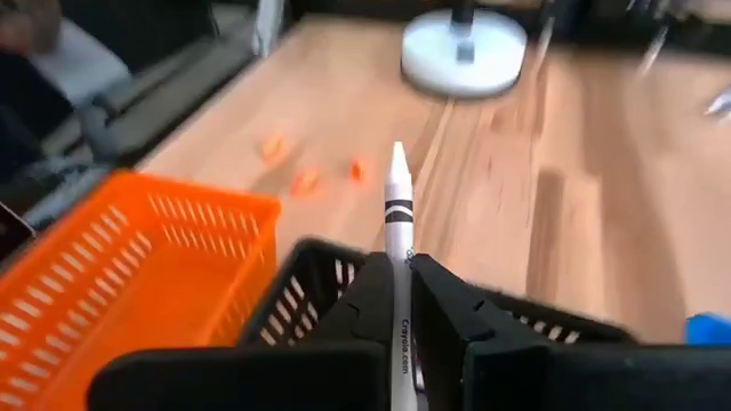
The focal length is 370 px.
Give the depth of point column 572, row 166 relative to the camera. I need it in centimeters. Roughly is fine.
29 cm.
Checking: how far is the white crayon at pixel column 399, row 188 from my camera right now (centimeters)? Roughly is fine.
11 cm.
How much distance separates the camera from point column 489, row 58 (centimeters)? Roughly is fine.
35 cm.
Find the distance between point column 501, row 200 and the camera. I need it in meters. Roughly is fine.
0.27 m.
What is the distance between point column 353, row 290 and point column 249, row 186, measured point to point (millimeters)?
234 mm.
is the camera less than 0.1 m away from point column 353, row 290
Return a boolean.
True
